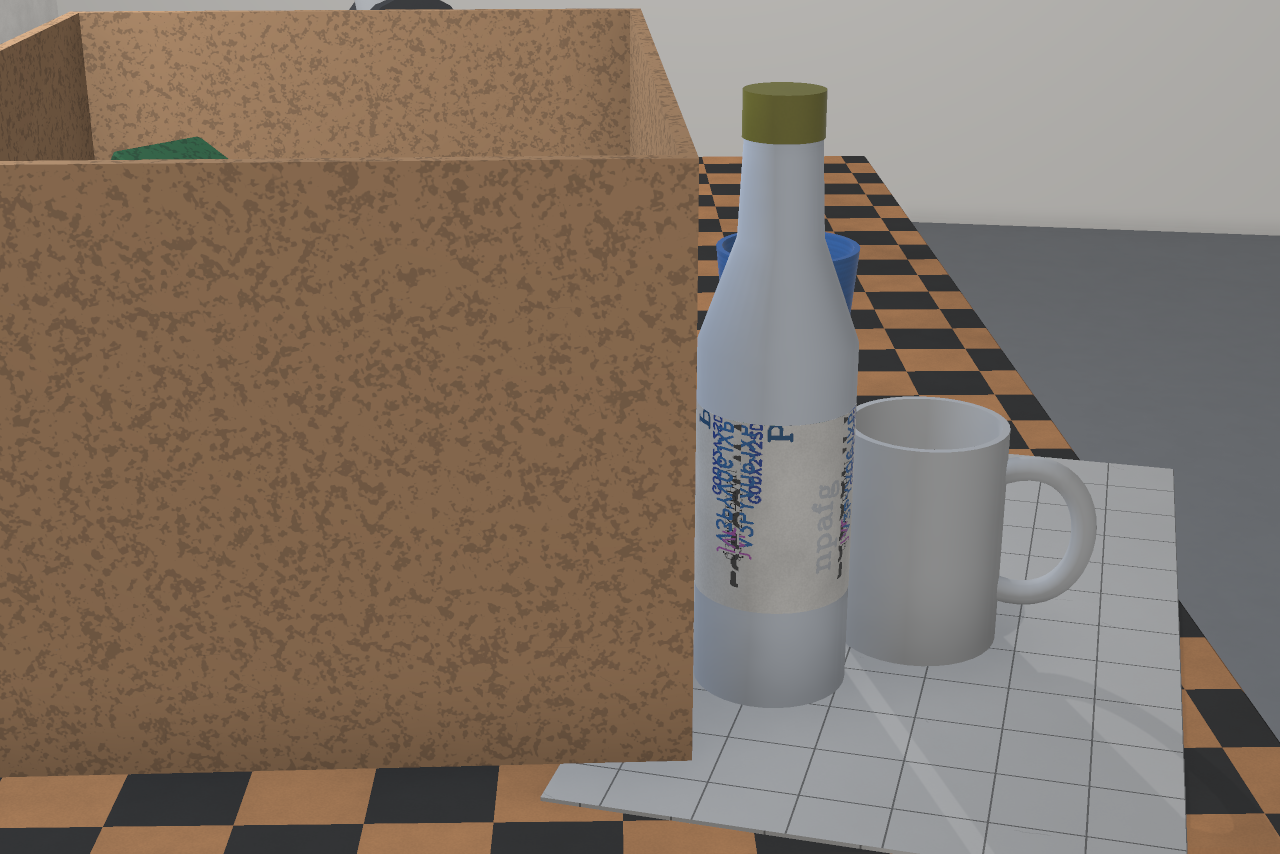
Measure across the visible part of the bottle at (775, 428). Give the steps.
Actual span ≈ 23.4 cm
Opposite edges: (771, 707), (782, 82)
Span in pixels = √((782 − 771)² + (707 − 82)²) = 625 px
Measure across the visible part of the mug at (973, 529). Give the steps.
Actual span ≈ 10.3 cm
Opposite edges: (967, 659), (979, 406)
Span in pixels = √((979 − 967)² + (659 − 406)²) = 253 px
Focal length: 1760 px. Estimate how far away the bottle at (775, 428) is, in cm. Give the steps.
Depth = focal length × actual span ÷ span in pixels = 1760 × 23.4 ÷ 625 = 65.9 cm
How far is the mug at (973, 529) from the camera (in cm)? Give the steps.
Depth = focal length × actual span ÷ span in pixels = 1760 × 10.3 ÷ 253 = 71.7 cm
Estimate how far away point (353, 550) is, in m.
0.602
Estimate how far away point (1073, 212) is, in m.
4.037
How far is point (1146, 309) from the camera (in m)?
3.421
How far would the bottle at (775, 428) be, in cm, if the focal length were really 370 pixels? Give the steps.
Depth = focal length × actual span ÷ span in pixels = 370 × 23.4 ÷ 625 = 13.9 cm
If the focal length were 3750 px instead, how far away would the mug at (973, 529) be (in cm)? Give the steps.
Depth = focal length × actual span ÷ span in pixels = 3750 × 10.3 ÷ 253 = 152.7 cm
